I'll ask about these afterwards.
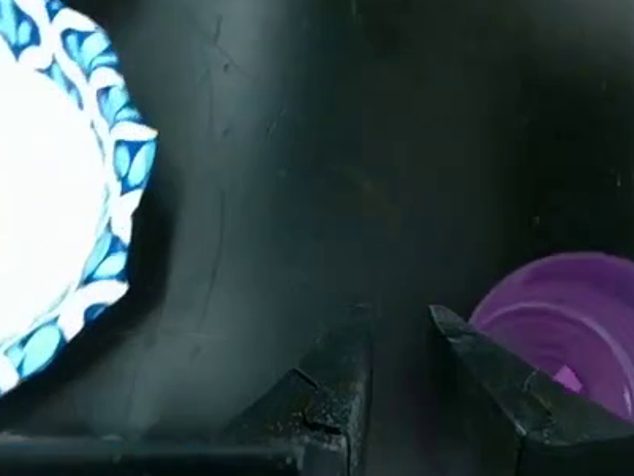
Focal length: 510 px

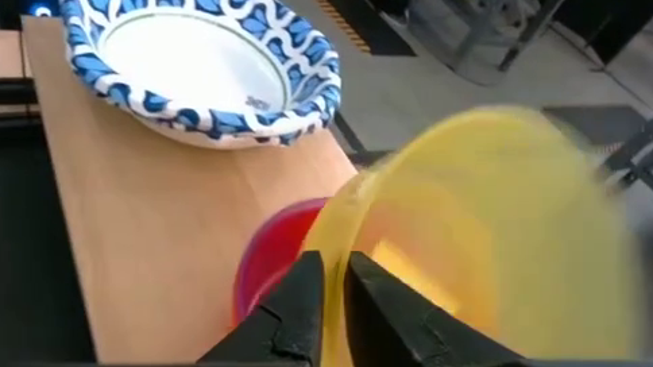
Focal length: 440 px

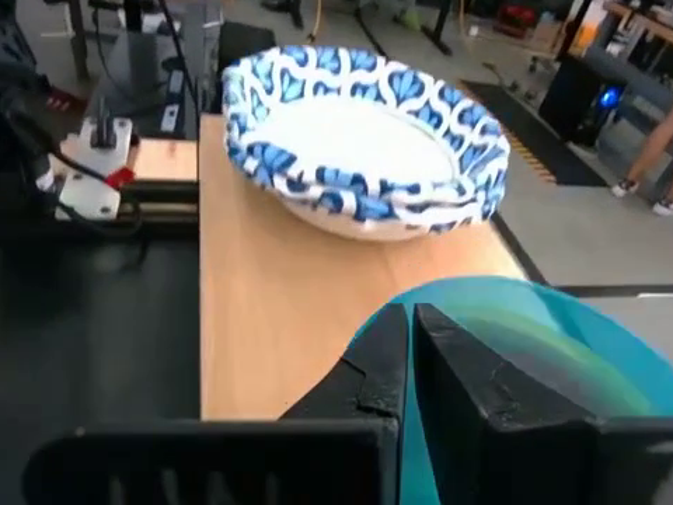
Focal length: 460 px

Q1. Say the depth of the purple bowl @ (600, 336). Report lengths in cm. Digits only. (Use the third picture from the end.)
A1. 23.0

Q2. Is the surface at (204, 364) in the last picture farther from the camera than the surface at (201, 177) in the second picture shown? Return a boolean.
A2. False

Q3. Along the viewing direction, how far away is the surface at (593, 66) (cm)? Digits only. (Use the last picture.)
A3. 276.6

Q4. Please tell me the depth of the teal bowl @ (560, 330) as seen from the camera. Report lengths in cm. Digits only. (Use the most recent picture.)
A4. 16.9

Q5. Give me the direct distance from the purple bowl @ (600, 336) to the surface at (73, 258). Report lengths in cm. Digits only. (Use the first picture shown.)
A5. 23.2

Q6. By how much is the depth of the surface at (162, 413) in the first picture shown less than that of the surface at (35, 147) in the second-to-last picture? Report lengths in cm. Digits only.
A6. 19.8

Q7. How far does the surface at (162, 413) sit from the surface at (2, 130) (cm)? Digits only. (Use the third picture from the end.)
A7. 13.3

